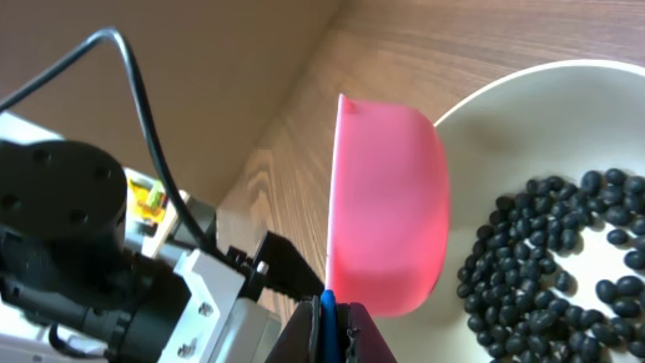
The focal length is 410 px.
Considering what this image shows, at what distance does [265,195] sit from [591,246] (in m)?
0.604

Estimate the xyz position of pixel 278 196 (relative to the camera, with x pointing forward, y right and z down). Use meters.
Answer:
(0.683, -0.072, 0.025)

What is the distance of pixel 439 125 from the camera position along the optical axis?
0.743 ft

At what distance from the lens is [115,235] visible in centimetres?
20.2

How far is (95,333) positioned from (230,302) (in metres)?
0.098

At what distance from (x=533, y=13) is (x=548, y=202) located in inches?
8.58

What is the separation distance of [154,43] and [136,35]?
0.107 ft

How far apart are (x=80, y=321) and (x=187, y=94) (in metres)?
0.687

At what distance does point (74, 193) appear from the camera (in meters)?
0.188

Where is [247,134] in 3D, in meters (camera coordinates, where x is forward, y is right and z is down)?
(0.919, -0.168, -0.108)

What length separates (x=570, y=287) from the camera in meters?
0.191

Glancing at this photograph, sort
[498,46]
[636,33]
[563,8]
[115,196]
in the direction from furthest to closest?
[498,46] > [563,8] > [636,33] > [115,196]

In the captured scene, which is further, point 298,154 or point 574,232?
point 298,154

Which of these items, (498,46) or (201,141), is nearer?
(498,46)

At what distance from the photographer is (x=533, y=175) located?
227mm

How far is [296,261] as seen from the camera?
0.899 ft

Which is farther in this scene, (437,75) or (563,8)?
(437,75)

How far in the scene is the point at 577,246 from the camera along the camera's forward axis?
19.6 centimetres

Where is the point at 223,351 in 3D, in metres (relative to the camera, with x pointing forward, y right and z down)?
(0.179, -0.043, 0.074)

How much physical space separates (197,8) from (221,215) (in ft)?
1.457

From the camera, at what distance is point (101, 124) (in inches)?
33.88

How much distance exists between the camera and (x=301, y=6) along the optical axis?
2.652 feet

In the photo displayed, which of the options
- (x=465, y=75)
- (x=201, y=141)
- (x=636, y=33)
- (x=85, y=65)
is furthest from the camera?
(x=201, y=141)
